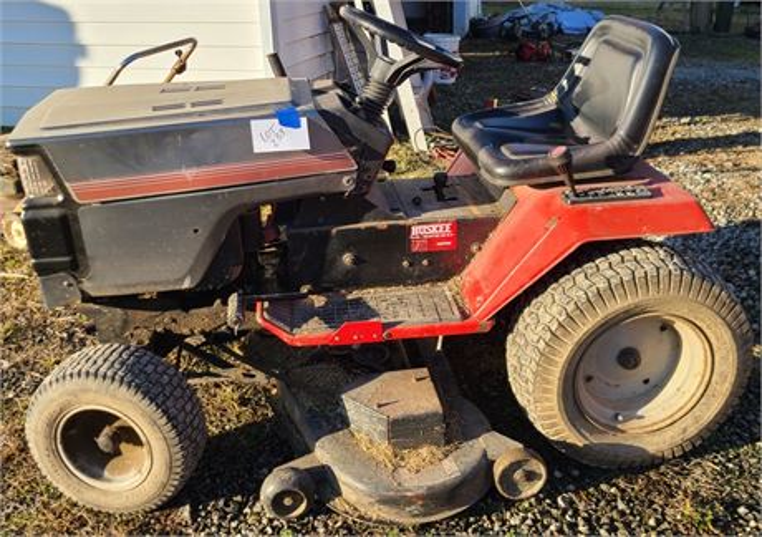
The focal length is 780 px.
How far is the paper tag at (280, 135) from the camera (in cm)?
254.9
